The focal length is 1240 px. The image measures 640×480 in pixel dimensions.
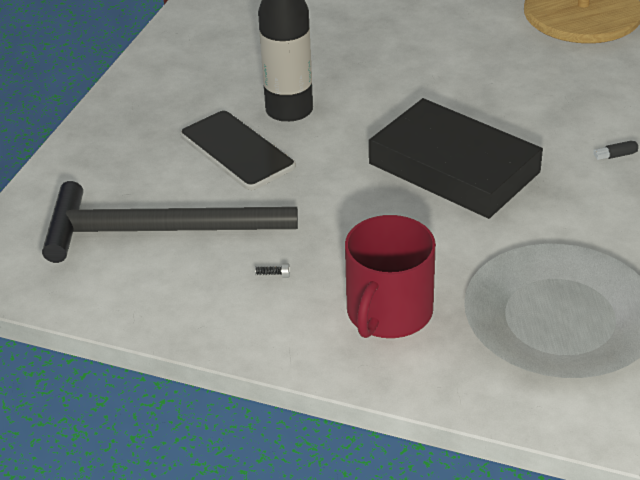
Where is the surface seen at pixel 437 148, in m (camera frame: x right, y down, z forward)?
(0.134, -0.104, 1.418)

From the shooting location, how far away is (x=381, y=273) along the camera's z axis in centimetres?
118.7

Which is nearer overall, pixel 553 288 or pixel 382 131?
pixel 553 288

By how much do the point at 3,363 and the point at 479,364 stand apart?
4.862 feet

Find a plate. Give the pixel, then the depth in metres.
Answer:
[557,310], 1.258 metres

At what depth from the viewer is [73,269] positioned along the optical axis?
133.7cm

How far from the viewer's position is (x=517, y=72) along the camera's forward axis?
1.596 meters

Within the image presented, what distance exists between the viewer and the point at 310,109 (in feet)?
5.048

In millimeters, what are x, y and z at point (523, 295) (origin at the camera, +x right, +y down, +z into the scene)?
(209, 57, 1276)

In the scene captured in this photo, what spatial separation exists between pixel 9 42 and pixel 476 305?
2.428m

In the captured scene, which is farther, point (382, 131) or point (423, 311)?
point (382, 131)

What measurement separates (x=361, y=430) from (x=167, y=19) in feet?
3.023

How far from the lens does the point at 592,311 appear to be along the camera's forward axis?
4.119ft

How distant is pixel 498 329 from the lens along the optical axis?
1232mm

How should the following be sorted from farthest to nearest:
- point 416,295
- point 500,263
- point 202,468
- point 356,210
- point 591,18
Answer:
point 202,468
point 591,18
point 356,210
point 500,263
point 416,295

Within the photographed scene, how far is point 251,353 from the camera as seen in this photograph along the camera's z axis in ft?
4.044

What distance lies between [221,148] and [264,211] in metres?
0.153

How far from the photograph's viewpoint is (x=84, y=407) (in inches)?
93.22

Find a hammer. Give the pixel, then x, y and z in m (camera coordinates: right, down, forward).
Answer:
(151, 220), at (-0.185, -0.021, 1.363)
